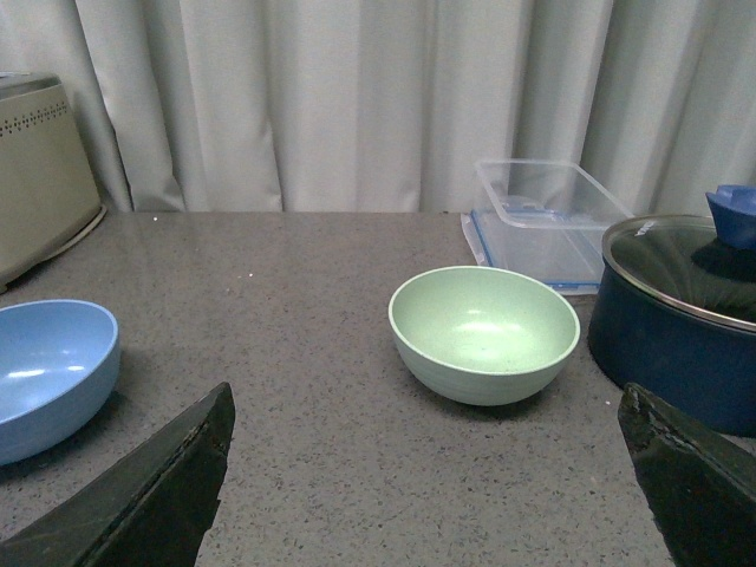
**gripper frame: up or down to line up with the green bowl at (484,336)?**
down

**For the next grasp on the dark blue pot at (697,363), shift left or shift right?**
right

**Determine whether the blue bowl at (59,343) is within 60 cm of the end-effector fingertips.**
yes

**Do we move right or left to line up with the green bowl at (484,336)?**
right

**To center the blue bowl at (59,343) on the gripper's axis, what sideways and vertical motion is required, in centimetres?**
left: 25.8, then down: 14.9

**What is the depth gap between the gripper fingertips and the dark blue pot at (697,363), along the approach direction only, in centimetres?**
16.4

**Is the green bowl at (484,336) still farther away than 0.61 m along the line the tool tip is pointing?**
no

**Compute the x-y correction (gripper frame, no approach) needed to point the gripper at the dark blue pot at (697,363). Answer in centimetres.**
right: 20.0, then down: 12.4

